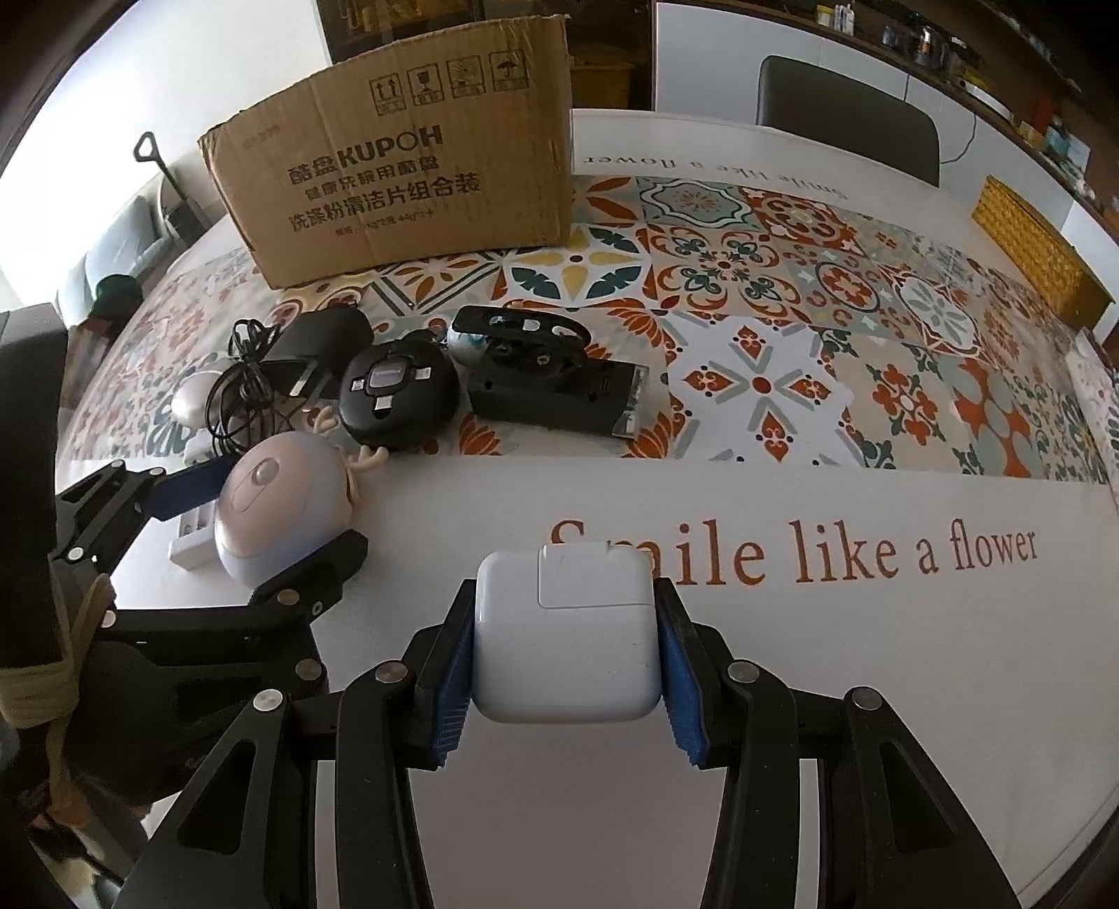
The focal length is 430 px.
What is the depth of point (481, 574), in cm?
9.9
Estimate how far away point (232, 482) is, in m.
0.14
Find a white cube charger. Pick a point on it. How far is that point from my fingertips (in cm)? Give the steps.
Where the fingertips would meet: at (569, 600), depth ≈ 12.9 cm
White cube charger: at (565, 619), depth ≈ 9.1 cm
Forward = object depth - fingertip depth = 9.1 - 12.9 = -3.8 cm
Right of the fingertips ≈ -0.1 cm
Down from the fingertips ≈ -0.6 cm
Total distance = sqrt(forward^2 + right^2 + down^2) = sqrt((-3.8)^2 + (-0.1)^2 + (-0.6)^2) = 3.8 cm
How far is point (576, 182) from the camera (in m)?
0.29
